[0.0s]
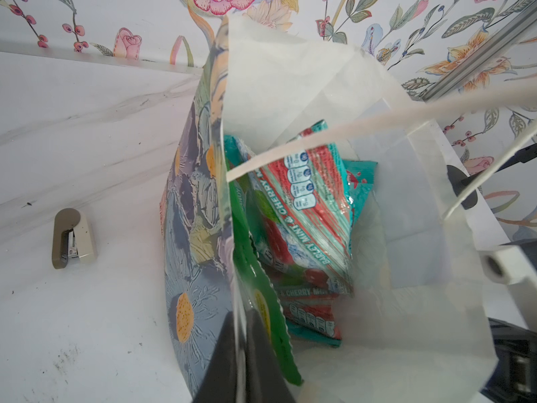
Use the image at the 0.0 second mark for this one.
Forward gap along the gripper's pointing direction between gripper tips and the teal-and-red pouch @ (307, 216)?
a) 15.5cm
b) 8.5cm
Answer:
b
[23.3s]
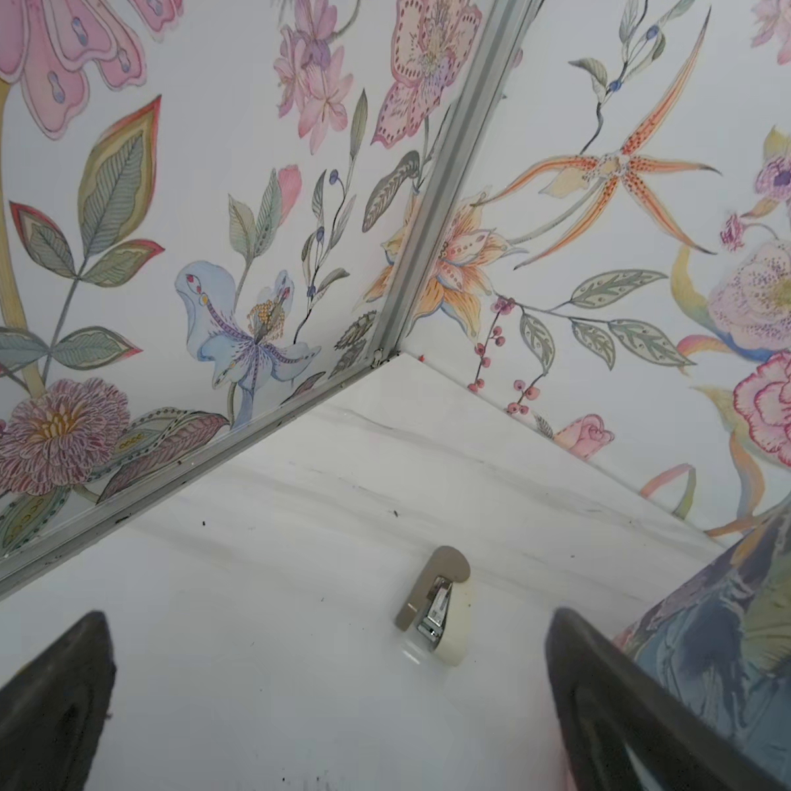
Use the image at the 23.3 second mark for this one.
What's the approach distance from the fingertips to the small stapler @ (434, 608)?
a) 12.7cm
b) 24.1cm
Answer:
a
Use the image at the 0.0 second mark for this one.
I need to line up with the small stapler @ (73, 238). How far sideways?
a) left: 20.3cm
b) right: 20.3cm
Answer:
a
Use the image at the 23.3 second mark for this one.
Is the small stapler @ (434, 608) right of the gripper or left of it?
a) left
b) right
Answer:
b
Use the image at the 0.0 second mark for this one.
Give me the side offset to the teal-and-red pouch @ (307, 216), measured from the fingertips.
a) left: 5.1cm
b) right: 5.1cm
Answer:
b
